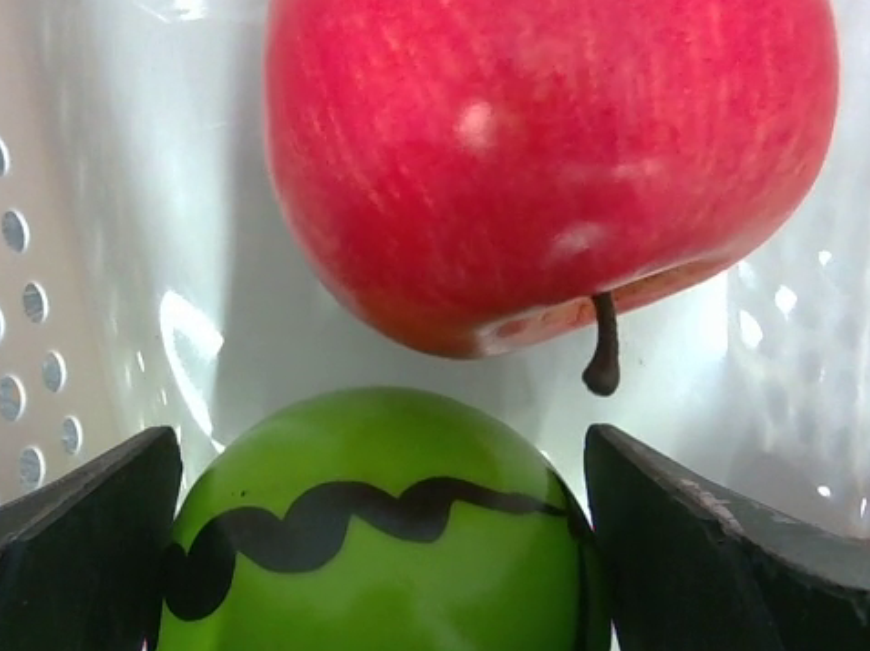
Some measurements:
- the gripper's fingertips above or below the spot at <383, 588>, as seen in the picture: Above
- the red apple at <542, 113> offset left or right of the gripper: Right: 19 mm
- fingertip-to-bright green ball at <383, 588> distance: 56 mm
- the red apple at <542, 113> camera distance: 79 mm
